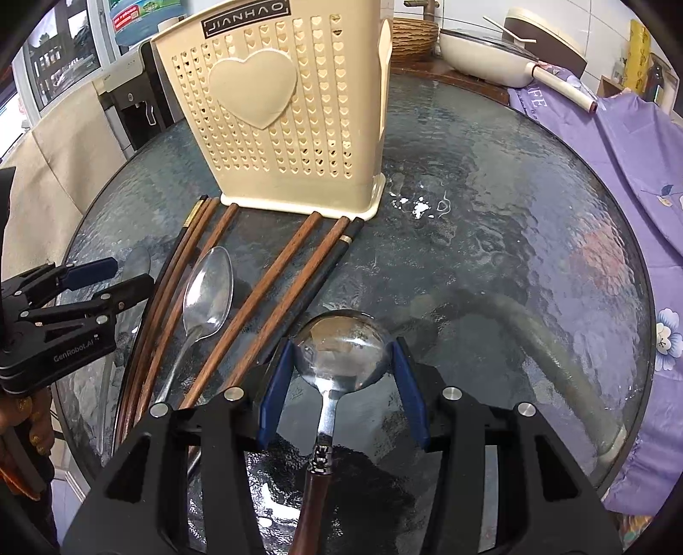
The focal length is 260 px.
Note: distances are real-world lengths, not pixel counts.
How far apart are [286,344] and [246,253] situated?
0.090 meters

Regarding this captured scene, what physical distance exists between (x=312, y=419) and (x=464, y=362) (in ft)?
0.278

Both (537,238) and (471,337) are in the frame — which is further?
(537,238)

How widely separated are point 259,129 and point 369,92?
0.232ft

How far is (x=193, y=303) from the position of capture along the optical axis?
0.133 meters

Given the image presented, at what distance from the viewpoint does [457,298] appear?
14.7cm

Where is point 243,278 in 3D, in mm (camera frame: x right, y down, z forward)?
(-64, 2, 163)

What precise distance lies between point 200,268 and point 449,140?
0.929 feet

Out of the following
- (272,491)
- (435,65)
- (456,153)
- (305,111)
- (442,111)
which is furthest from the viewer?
(435,65)

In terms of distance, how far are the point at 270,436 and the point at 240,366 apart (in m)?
0.063

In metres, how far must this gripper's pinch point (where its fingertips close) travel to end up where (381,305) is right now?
0.035

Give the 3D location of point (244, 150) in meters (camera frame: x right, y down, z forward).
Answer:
(-0.066, -0.085, 0.156)

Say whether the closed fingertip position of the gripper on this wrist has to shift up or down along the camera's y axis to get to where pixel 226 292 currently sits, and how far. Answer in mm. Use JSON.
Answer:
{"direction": "up", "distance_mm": 27}

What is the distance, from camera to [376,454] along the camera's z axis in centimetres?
10.4

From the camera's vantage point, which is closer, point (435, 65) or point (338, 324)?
point (338, 324)

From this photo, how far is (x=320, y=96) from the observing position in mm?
111

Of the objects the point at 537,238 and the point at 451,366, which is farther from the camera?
the point at 537,238

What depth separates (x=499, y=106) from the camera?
1.171ft

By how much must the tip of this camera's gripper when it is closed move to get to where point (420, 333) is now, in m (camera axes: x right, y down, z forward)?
(0.042, -0.005, 0.008)

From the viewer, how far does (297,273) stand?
6.39 inches

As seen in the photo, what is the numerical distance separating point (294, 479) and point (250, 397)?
0.208 feet

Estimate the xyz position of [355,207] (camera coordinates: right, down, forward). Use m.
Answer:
(0.010, -0.047, 0.176)

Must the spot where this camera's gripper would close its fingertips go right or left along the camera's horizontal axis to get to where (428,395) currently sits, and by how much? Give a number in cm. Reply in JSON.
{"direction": "right", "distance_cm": 2.8}

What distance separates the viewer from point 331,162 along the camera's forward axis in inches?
5.87

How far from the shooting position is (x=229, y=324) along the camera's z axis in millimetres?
137

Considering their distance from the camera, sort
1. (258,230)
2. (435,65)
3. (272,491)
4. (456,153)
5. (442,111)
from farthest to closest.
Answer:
(435,65) > (442,111) > (456,153) > (258,230) > (272,491)

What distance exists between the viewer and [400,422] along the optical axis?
112 millimetres
